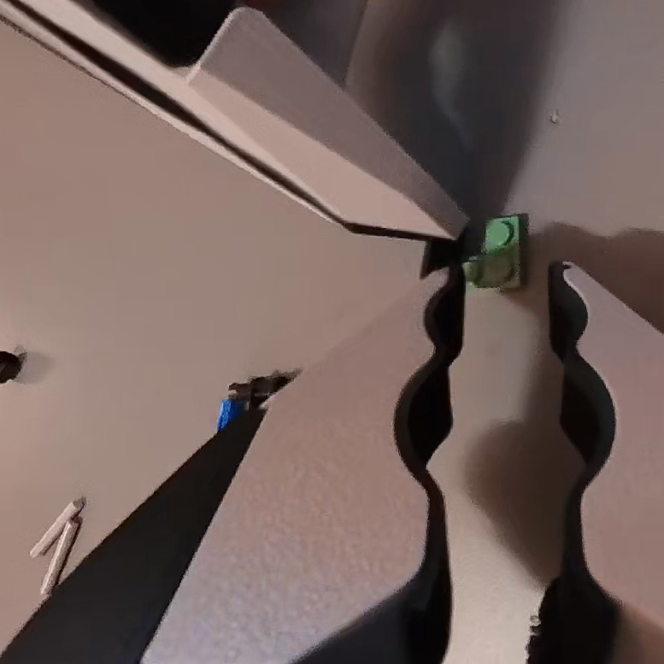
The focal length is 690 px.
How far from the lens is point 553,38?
15.2 cm

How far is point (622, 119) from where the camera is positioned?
5.50 inches

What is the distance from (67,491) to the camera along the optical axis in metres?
0.236

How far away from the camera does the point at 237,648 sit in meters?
0.069

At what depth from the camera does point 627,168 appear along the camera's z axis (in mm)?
138

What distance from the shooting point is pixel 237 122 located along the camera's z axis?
0.120 metres

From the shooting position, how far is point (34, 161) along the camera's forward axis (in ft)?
0.856

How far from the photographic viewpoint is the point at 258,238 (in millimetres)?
200
